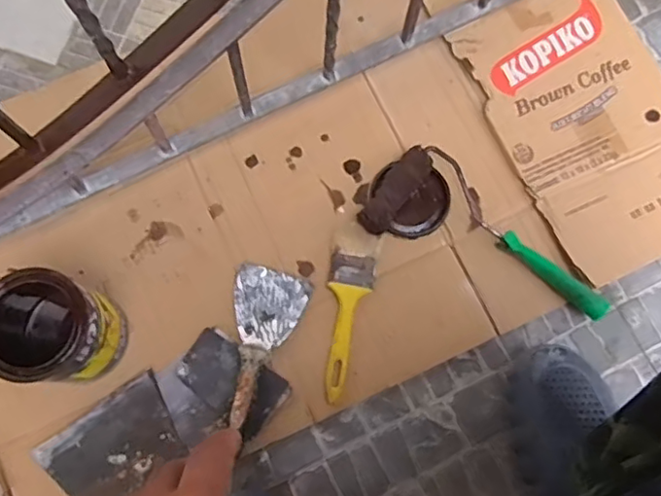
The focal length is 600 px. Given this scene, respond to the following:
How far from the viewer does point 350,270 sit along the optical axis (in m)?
0.689

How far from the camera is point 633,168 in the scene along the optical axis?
738 millimetres

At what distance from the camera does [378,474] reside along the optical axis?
0.668m

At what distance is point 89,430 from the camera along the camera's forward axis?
65.6cm

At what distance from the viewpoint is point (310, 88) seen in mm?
709

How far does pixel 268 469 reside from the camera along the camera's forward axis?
66.2cm

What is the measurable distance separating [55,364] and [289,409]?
0.825ft

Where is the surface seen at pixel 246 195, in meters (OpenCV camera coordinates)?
(-0.103, -0.063, 0.730)

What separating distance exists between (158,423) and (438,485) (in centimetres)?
31.6

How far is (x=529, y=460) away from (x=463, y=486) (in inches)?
3.06

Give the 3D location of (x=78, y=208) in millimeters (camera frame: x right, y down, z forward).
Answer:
(-307, -48, 725)

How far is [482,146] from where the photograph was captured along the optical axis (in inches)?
29.53

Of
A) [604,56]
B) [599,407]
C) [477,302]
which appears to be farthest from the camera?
[604,56]

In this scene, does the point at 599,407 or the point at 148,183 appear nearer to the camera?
the point at 599,407

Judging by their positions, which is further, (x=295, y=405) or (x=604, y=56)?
(x=604, y=56)

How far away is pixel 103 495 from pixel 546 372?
0.494m

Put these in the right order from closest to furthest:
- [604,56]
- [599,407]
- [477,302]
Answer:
[599,407] → [477,302] → [604,56]

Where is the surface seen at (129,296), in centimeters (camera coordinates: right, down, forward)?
(-23.6, 5.6, 70.0)

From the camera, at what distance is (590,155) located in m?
0.745

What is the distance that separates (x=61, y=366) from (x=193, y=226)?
9.12 inches

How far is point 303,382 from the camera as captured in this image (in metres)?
0.676

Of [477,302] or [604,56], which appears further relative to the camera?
[604,56]

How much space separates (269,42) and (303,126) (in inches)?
4.31
